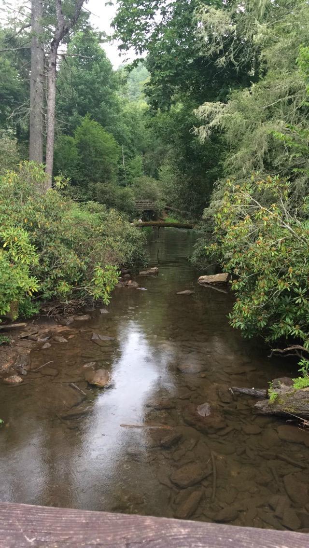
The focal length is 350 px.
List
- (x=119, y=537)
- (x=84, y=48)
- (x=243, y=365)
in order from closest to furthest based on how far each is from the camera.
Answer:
1. (x=119, y=537)
2. (x=243, y=365)
3. (x=84, y=48)

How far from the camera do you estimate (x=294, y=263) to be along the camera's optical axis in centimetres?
653

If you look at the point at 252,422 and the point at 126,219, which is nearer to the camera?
the point at 252,422

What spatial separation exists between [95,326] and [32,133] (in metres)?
13.0

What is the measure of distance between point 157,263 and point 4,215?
12150 millimetres

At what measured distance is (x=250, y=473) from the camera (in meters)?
4.47

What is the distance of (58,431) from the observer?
205 inches

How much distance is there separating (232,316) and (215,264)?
978 centimetres

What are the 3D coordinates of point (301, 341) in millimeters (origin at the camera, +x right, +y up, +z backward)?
(3258, -1488, -7742)

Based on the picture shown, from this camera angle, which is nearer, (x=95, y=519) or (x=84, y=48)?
(x=95, y=519)

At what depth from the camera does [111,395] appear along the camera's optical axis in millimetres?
6320

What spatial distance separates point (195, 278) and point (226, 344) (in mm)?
8211

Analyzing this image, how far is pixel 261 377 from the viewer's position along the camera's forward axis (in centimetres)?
699

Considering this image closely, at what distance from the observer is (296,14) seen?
1098 centimetres

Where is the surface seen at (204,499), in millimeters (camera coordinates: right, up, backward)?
(583, -2626, -4086)

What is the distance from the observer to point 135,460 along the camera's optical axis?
4.71 metres

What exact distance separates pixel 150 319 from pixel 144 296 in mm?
2537

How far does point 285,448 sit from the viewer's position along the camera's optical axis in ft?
16.2

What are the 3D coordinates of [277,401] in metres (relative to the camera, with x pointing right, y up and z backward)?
(1.97, -2.04, -5.61)

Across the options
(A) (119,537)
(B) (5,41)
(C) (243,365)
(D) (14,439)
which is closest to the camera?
(A) (119,537)

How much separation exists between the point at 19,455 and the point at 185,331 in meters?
5.74

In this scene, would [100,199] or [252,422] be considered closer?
[252,422]

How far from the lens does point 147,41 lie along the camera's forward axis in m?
17.7
